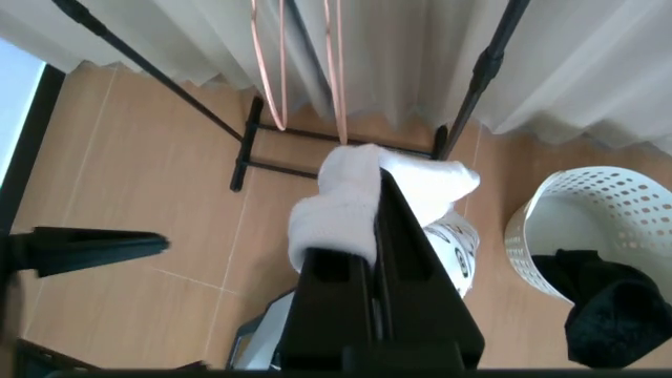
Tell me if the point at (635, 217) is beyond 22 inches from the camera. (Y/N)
Y

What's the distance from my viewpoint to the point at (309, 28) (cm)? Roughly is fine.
80 centimeters

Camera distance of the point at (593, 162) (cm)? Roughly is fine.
120 centimeters

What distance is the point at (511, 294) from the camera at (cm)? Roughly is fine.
116 centimeters

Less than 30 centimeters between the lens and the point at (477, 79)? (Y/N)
N

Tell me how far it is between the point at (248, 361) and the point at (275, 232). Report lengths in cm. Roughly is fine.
48 centimeters

